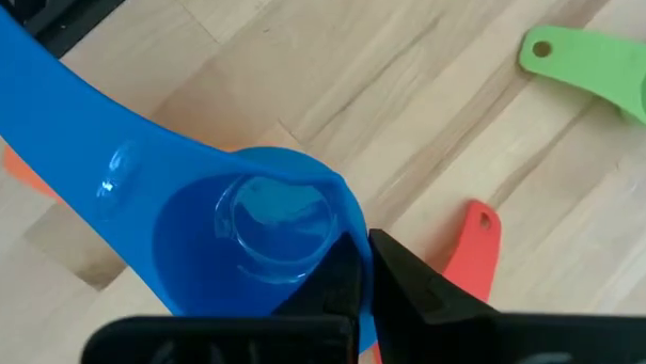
The camera sees the light blue measuring cup at pixel (248, 237) at a depth of 13 centimeters.
Measured from the camera, the surface at (581, 172) is 24 centimeters away.
The surface at (505, 157) has a depth from the camera of 23 centimeters.
From where the picture was taken, the surface at (330, 264) is about 8 centimeters away.
